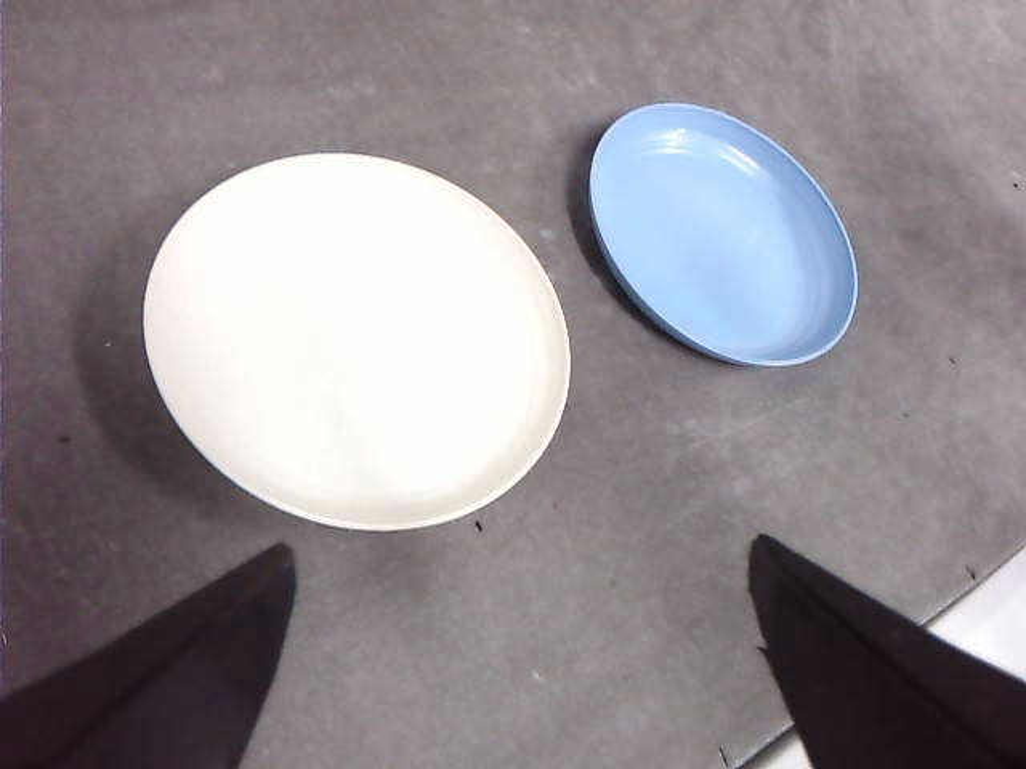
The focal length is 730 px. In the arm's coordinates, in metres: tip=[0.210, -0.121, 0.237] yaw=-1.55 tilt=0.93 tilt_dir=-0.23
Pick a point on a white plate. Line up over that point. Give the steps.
White plate: at (355, 337)
Spot straight below the gripper: (363, 716)
Gap right in the picture ≈ -0.024 m
Gap up in the picture ≈ 0.175 m
Picture right, in the arm's axes = (cos(yaw), sin(yaw)) = (cos(-1.55), sin(-1.55)) = (0.021, -1.000)
Picture up, in the arm's axes = (-sin(yaw), cos(yaw)) = (1.000, 0.021)
Move = gap right × picture right + gap up × picture up = -0.024 × (0.021, -1.000) + 0.175 × (1.000, 0.021) = (0.174, 0.028) m
Target = tip + move = (0.210, -0.121) + (0.174, 0.028) = (0.384, -0.093) m
Length of the move = √(0.174² + 0.028²) = 0.176 m
Lined up before the move (within 0.02 m)? 0.176 ≥ 0.02, so no
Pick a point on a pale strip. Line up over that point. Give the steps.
Pale strip: at (962, 617)
Spot straight below the gripper: (363, 716)
Gap right in the picture ≈ 0.352 m
Gap up in the picture ≈ 0.066 m
Picture right, in the arm's axes = (cos(yaw), sin(yaw)) = (cos(-1.55), sin(-1.55)) = (0.021, -1.000)
Picture up, in the arm's axes = (-sin(yaw), cos(yaw)) = (1.000, 0.021)
Move = gap right × picture right + gap up × picture up = 0.352 × (0.021, -1.000) + 0.066 × (1.000, 0.021) = (0.073, -0.351) m
Target = tip + move = (0.210, -0.121) + (0.073, -0.351) = (0.283, -0.472) m
Length of the move = √(0.073² + (-0.351)²) = 0.359 m
Lined up before the move (within 0.02 m)? 0.359 ≥ 0.02, so no
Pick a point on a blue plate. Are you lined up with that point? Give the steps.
Blue plate: at (723, 233)
Spot straight below the gripper: (363, 716)
Gap right in the picture ≈ 0.213 m
Gap up in the picture ≈ 0.311 m
Picture right, in the arm's axes = (cos(yaw), sin(yaw)) = (cos(-1.55), sin(-1.55)) = (0.021, -1.000)
Picture up, in the arm's axes = (-sin(yaw), cos(yaw)) = (1.000, 0.021)
Move = gap right × picture right + gap up × picture up = 0.213 × (0.021, -1.000) + 0.311 × (1.000, 0.021) = (0.315, -0.206) m
Target = tip + move = (0.210, -0.121) + (0.315, -0.206) = (0.525, -0.327) m
Length of the move = √(0.315² + (-0.206)²) = 0.376 m
Lined up (within 0.02 m)? 0.376 ≥ 0.02, so no
